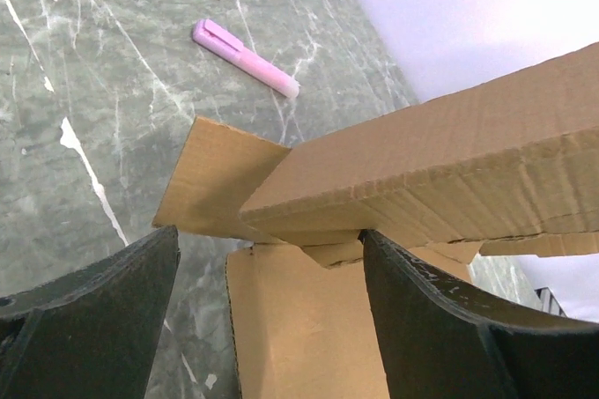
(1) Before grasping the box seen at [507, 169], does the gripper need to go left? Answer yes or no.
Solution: no
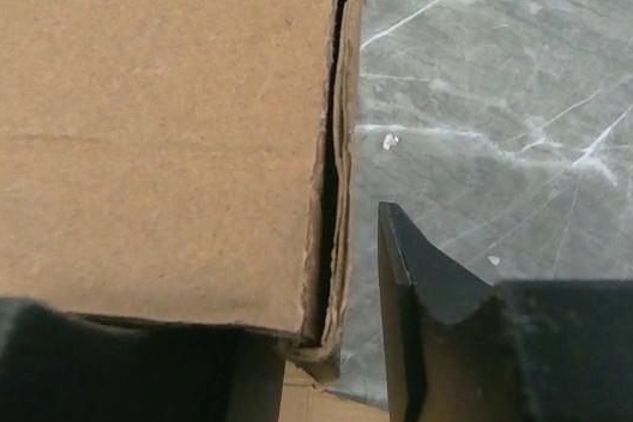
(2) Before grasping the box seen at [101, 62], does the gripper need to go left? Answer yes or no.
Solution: yes
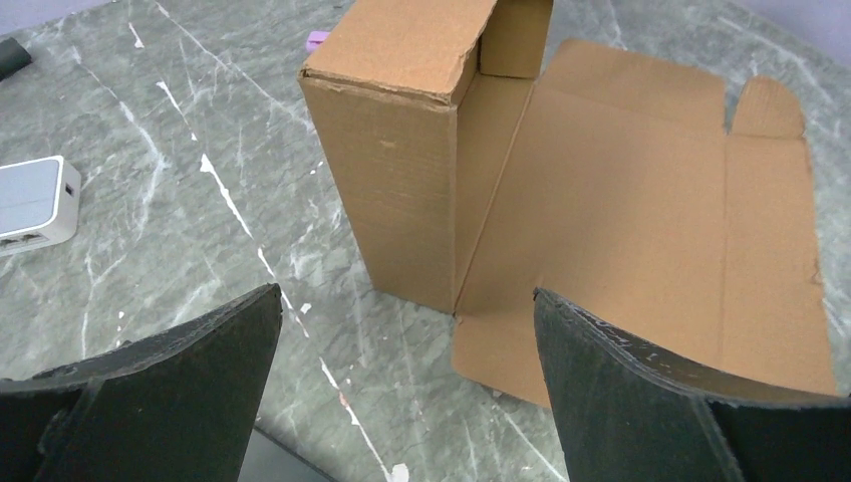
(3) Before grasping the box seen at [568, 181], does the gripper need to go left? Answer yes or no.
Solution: no
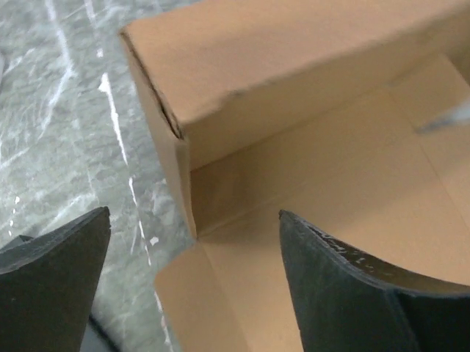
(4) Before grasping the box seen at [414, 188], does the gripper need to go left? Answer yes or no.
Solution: no
